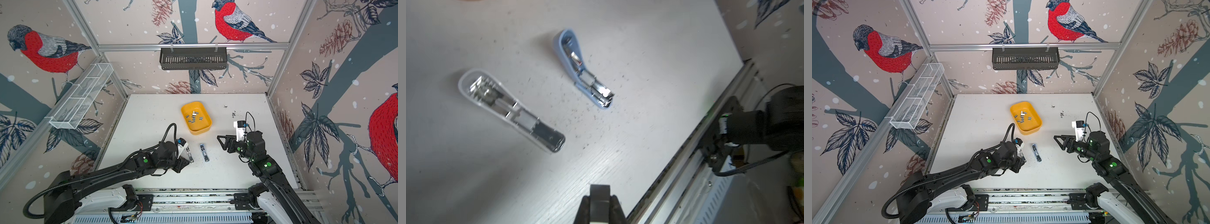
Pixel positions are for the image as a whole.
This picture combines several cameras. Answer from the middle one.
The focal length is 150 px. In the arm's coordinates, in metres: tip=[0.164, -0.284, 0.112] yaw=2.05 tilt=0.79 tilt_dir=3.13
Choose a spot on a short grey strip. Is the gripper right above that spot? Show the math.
Short grey strip: at (599, 189)
Going straight down, the gripper lands at: (597, 203)
Error right in the picture ≈ -0.001 m
Error up in the picture ≈ 0.009 m
Picture right, in the arm's axes = (cos(yaw), sin(yaw)) = (cos(2.05), sin(2.05)) = (-0.461, 0.887)
Picture up, in the arm's axes = (-sin(yaw), cos(yaw)) = (-0.887, -0.461)
Move = error right × picture right + error up × picture up = -0.001 × (-0.461, 0.887) + 0.009 × (-0.887, -0.461) = (-0.008, -0.005) m
Goal = tip + move = (0.164, -0.284) + (-0.008, -0.005) = (0.156, -0.289) m
Length of the move = √((-0.008)² + (-0.005)²) = 0.009 m
Lined up (within 0.02 m)? 0.009 < 0.02, so yes
